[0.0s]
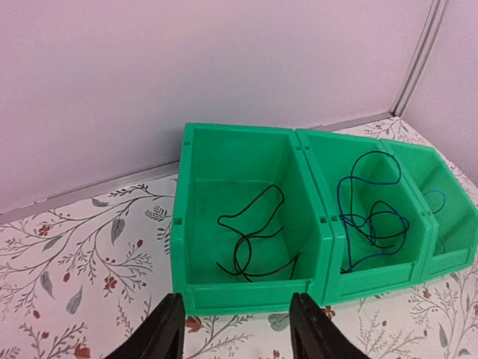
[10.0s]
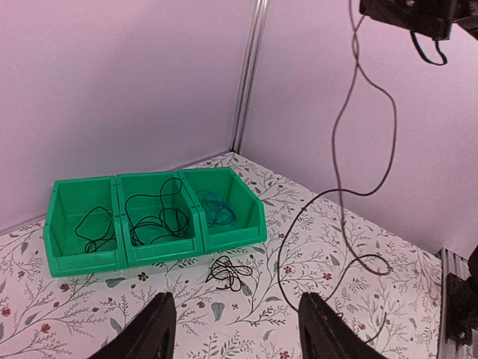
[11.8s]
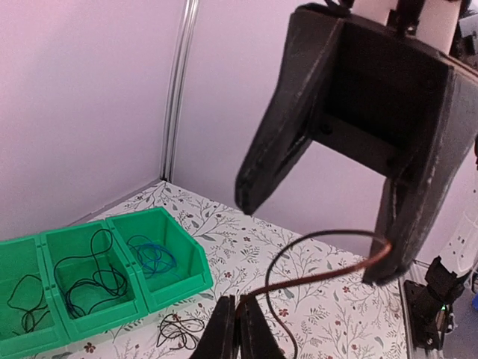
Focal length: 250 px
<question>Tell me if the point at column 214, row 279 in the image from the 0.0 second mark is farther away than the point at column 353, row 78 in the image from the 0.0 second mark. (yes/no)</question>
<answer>No</answer>
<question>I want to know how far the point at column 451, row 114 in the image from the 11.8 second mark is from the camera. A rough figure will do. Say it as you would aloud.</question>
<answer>Six centimetres</answer>
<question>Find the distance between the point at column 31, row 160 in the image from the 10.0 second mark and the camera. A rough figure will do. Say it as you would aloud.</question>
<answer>Thirty-seven centimetres</answer>
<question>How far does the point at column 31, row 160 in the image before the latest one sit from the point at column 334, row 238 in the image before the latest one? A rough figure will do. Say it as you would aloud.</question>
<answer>Sixty-four centimetres</answer>
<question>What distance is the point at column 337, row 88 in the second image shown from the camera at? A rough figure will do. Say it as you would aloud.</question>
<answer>Sixty-one centimetres</answer>
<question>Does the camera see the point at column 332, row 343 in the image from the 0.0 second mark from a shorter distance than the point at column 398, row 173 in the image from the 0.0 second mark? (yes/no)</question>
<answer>Yes</answer>
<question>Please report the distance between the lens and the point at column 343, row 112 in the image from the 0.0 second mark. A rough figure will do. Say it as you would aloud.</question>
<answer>Forty-eight centimetres</answer>
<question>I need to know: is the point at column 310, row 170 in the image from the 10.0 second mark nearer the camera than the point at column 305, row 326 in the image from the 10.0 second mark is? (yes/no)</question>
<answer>No</answer>
